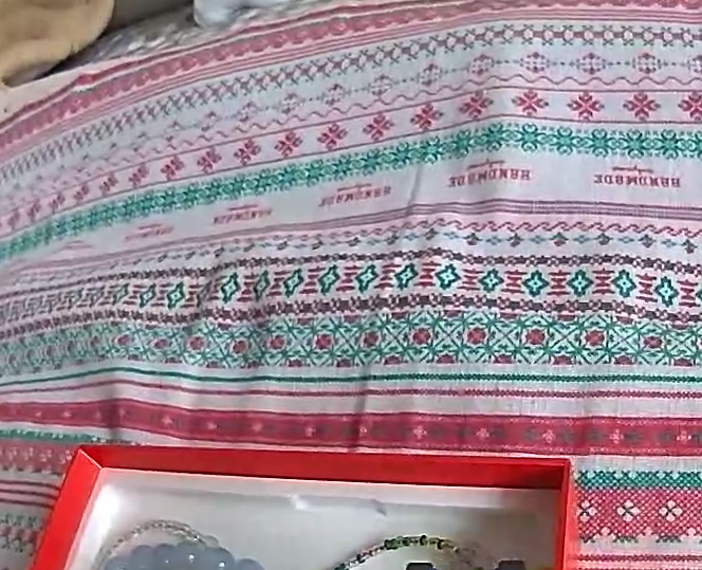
(1) Depth-wise, which is further back, pixel x=436, y=207 or pixel x=555, y=455?
[A] pixel x=555, y=455 [B] pixel x=436, y=207
Solution: B
(2) From the camera's point of view, is pixel x=59, y=552 more than 10 centimeters away?
[A] No [B] Yes
Solution: B
(3) How far away from the viewer does pixel x=501, y=343 sit?
[A] 15.7 centimeters [B] 24.1 centimeters
Solution: B
(4) What distance is pixel x=6, y=439 from the camera at?
[A] 10.4 centimeters [B] 18.0 centimeters [C] 54.2 centimeters [D] 31.3 centimeters
Solution: D
